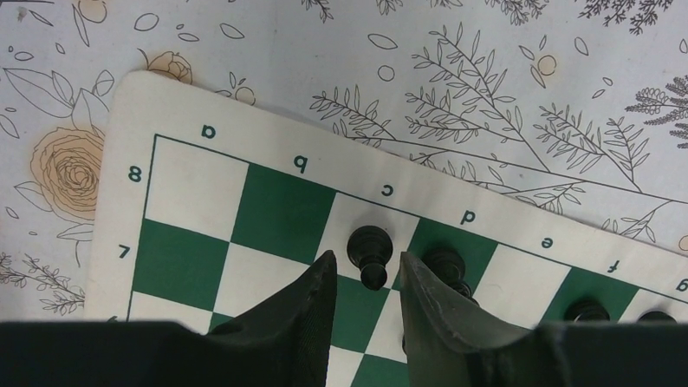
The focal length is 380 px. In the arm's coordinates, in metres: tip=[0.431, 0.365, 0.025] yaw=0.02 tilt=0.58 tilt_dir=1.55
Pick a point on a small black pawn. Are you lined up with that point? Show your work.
Small black pawn: at (368, 244)
Where the gripper would land: (368, 257)
Gap right in the image ≈ 0.000 m
Gap up in the image ≈ 0.003 m
Image right, in the arm's axes = (cos(yaw), sin(yaw)) = (cos(0.02), sin(0.02)) = (1.000, 0.020)
Image up, in the arm's axes = (-sin(yaw), cos(yaw)) = (-0.020, 1.000)
Move = gap right · image right + gap up · image up = 0.000 · (1.000, 0.020) + 0.003 · (-0.020, 1.000) = (0.000, 0.003) m
Goal = tip + move = (0.431, 0.365) + (0.000, 0.003) = (0.431, 0.368) m
Length of the move = √(0.000² + 0.003²) = 0.003 m
Lined up (within 0.02 m)? 0.003 < 0.02, so yes
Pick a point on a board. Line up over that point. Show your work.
Board: at (238, 190)
Where the gripper would land: (368, 257)
Gap right in the image ≈ -0.054 m
Gap up in the image ≈ 0.025 m
Image right, in the arm's axes = (cos(yaw), sin(yaw)) = (cos(0.02), sin(0.02)) = (1.000, 0.020)
Image up, in the arm's axes = (-sin(yaw), cos(yaw)) = (-0.020, 1.000)
Move = gap right · image right + gap up · image up = -0.054 · (1.000, 0.020) + 0.025 · (-0.020, 1.000) = (-0.054, 0.024) m
Goal = tip + move = (0.431, 0.365) + (-0.054, 0.024) = (0.377, 0.389) m
Length of the move = √((-0.054)² + 0.024²) = 0.059 m
Lined up before the move (within 0.02 m)? 0.059 ≥ 0.02, so no
